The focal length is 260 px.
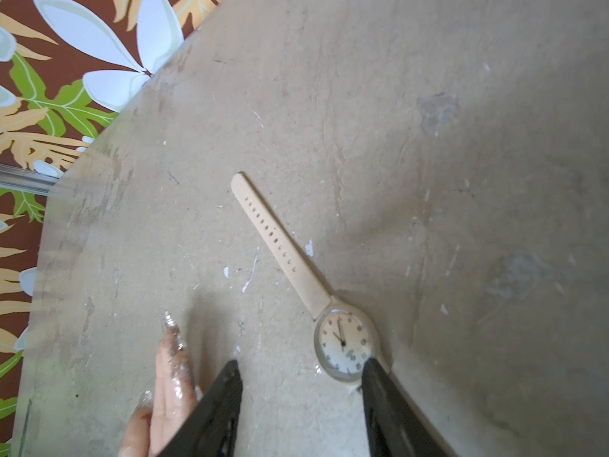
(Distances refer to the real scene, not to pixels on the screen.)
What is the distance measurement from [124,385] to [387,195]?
29.4cm

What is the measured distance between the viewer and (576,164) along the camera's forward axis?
88 mm

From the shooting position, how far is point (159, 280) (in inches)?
9.17

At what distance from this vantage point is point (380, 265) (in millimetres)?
120

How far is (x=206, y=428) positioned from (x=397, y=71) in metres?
0.153

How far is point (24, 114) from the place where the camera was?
0.408m

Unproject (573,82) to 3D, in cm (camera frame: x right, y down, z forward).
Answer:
(9.4, -4.7, 9.1)

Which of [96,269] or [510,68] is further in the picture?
[96,269]

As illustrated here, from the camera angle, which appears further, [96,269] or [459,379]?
[96,269]

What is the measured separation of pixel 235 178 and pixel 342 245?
10.0 centimetres

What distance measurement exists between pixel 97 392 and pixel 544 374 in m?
0.383

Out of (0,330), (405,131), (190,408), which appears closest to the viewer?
(405,131)

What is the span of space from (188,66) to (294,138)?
0.176 m

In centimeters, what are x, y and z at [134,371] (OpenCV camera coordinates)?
(-16.0, 12.5, 23.7)

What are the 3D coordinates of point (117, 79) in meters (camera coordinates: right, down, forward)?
(-0.269, -0.200, 0.361)

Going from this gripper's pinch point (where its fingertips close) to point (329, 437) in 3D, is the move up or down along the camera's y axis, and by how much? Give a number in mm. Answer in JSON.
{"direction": "down", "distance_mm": 43}

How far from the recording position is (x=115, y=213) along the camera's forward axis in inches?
12.42

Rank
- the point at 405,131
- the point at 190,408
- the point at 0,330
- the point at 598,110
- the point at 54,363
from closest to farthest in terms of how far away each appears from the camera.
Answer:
the point at 598,110
the point at 405,131
the point at 190,408
the point at 54,363
the point at 0,330

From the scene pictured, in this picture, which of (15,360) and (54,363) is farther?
(15,360)

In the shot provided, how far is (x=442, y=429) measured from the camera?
9.9 centimetres

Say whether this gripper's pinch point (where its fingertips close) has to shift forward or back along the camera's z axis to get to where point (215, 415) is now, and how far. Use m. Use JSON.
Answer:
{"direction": "back", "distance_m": 0.027}

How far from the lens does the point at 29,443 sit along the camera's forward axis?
0.398 m

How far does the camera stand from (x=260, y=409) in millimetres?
149

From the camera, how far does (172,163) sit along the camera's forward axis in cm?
24.8

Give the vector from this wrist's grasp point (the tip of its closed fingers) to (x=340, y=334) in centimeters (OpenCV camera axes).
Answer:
(1.9, -0.2, 3.2)

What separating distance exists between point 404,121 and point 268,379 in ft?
0.487

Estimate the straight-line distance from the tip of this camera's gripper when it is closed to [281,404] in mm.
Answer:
62
